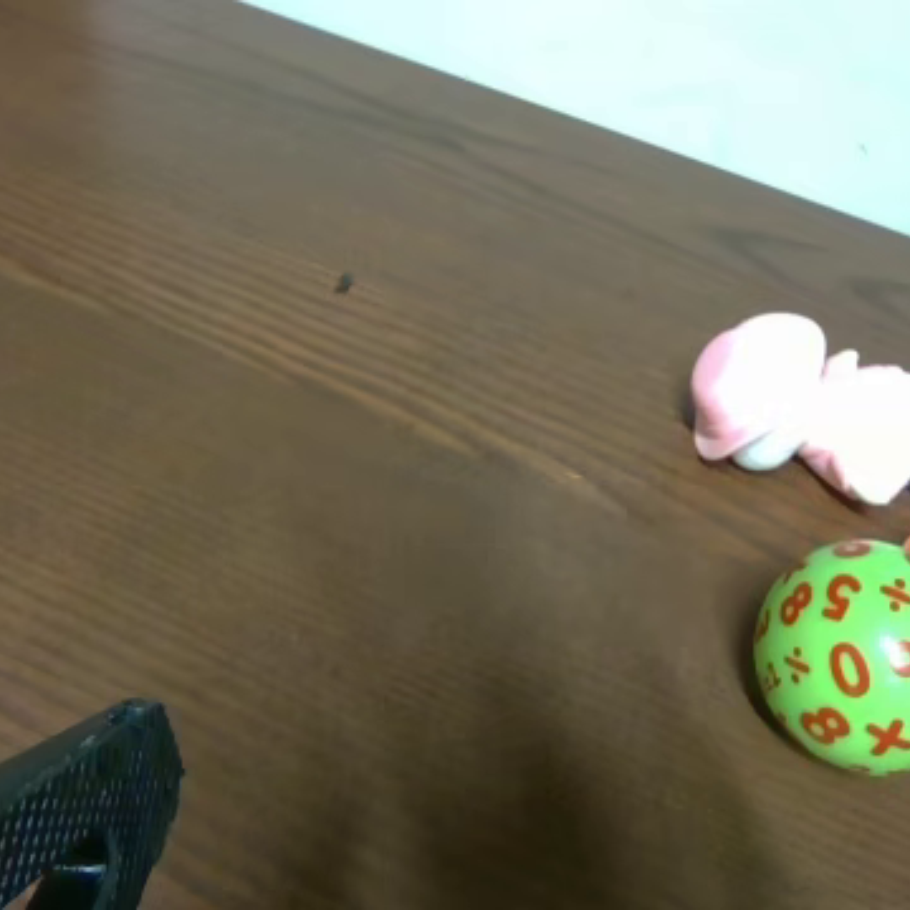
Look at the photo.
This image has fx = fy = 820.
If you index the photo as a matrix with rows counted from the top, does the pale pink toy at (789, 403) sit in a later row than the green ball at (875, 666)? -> no
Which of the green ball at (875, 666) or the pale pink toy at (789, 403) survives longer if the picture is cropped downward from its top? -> the green ball
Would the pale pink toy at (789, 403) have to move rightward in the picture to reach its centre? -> no
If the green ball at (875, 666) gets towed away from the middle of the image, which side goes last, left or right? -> left
